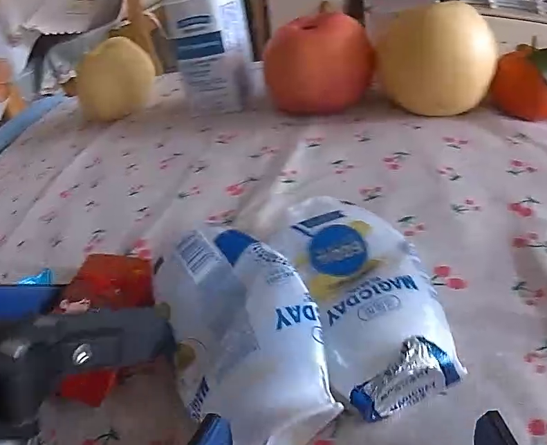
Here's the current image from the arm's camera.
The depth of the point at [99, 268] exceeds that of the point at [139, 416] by 3.1 centimetres.
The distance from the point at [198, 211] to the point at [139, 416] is 11.9 centimetres.
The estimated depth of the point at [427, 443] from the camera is 11.1 centimetres.
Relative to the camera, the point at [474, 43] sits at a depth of 22.2 centimetres.
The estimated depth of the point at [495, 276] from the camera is 15.5 centimetres.
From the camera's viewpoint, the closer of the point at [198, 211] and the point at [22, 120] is the point at [198, 211].
